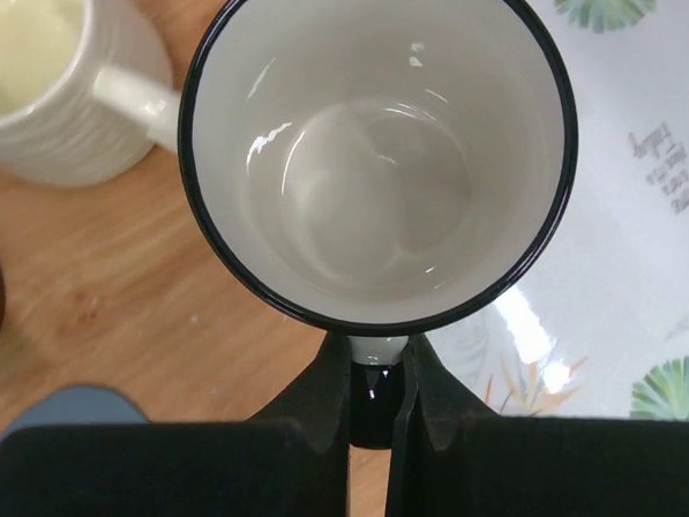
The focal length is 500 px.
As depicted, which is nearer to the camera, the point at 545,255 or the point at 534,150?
the point at 534,150

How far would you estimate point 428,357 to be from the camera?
108mm

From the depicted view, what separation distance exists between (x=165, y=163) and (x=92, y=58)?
9.0 centimetres

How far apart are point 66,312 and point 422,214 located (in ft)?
0.70

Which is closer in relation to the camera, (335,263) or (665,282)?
(335,263)

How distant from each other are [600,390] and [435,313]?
222 millimetres

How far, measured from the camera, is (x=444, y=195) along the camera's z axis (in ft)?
0.45

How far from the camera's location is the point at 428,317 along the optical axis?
0.11 m

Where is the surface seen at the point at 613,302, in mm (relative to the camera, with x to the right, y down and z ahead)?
(158, 26, 278)

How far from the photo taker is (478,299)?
108mm

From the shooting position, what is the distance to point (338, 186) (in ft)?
0.45

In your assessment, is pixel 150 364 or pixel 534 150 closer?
pixel 534 150

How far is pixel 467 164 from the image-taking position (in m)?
0.13

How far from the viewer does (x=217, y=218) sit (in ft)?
0.37

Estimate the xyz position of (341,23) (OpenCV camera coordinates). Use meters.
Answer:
(-0.001, -0.055, 0.119)

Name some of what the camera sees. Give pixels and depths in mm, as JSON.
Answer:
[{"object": "cream cup", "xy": [8, 82], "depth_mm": 252}]

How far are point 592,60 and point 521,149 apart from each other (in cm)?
21.1

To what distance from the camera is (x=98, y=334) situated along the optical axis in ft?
0.88
